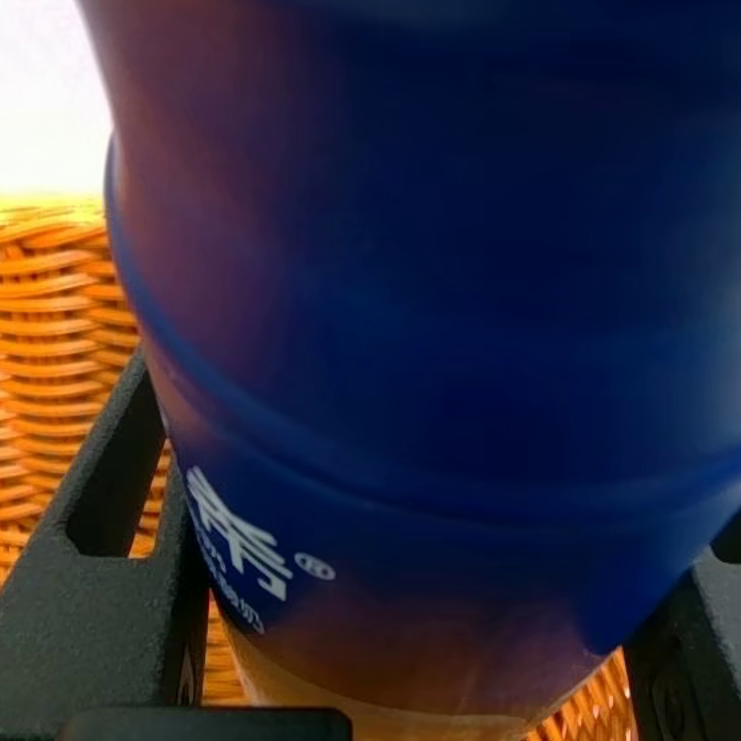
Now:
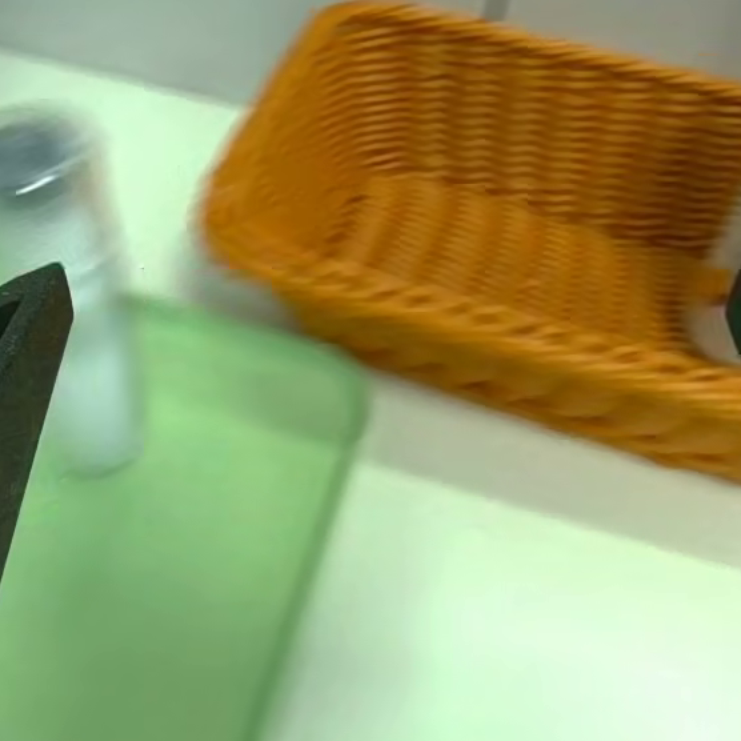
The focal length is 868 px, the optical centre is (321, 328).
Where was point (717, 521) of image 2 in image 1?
out of view
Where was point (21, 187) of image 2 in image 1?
out of view
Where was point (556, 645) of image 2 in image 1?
out of view
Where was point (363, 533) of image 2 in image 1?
out of view
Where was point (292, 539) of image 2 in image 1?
out of view
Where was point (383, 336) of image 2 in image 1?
out of view
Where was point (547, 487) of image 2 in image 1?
out of view
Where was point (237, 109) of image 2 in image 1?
out of view
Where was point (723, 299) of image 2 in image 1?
out of view
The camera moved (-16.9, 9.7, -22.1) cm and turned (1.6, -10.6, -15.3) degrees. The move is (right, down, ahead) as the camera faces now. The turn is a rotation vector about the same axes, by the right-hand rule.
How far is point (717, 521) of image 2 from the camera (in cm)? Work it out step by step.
Match in image 1: out of view, so can't triangulate
Depth ~ 35.0 cm
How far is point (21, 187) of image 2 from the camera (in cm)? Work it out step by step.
Match in image 1: out of view, so can't triangulate
Depth ~ 23.3 cm
